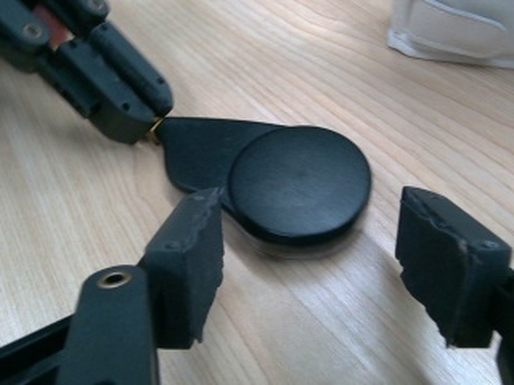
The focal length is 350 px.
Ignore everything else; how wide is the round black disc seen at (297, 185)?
About 4.1 cm.
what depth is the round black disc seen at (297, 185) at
About 10.0 cm.
